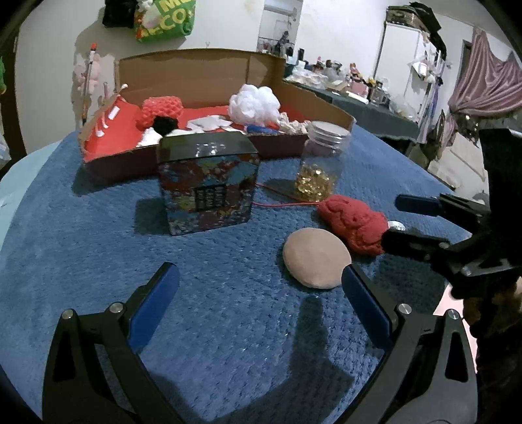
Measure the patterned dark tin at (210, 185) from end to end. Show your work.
Actual size: about 7.5 cm
Edges: (204, 132), (216, 228)
Size in pixels = sqrt((216 - 204)^2 + (228 - 132)^2) = 97 px
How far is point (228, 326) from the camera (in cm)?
10.2
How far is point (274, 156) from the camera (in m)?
0.25
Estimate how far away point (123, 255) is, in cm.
12.3
